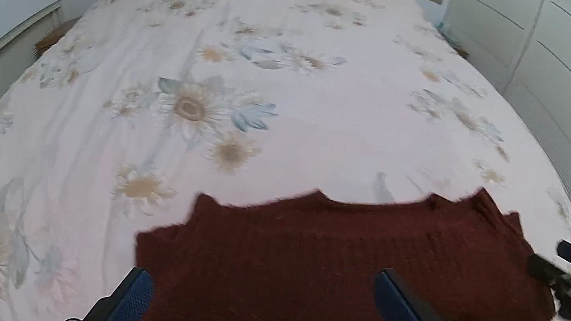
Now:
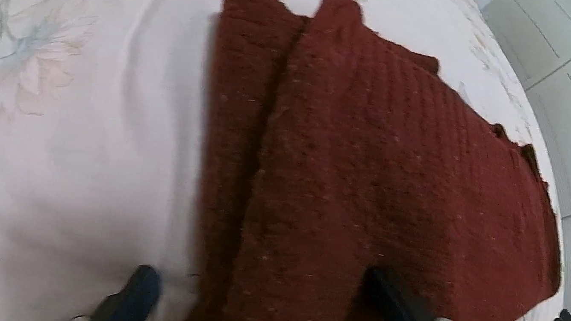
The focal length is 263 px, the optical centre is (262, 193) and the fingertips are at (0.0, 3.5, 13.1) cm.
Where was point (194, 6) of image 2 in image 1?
[126, 236]
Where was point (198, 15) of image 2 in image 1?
[128, 245]
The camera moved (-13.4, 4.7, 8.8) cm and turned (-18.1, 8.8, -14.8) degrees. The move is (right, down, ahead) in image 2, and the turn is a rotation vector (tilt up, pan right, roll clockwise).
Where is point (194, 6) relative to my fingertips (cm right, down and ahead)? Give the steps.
In image 1: (126, 236)
Lens distortion: too large to triangulate
Depth by eye ≈ 14.0 cm
Right of the camera ≈ -4.6 cm
Down from the camera ≈ -12.6 cm
Offset = (right, down, depth) - fingertips = (-4.6, -12.6, 14.0) - (0.0, 3.5, 13.1) = (-4.6, -16.1, 0.9) cm
Between the fingers? no
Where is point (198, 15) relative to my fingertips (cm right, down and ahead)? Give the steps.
In image 1: (128, 245)
Lens distortion: too large to triangulate
Depth by eye ≈ 13.8 cm
Right of the camera ≈ -4.1 cm
Down from the camera ≈ -11.5 cm
Offset = (right, down, depth) - fingertips = (-4.1, -11.5, 13.8) - (0.0, 3.5, 13.1) = (-4.1, -15.0, 0.7) cm
Between the fingers? no
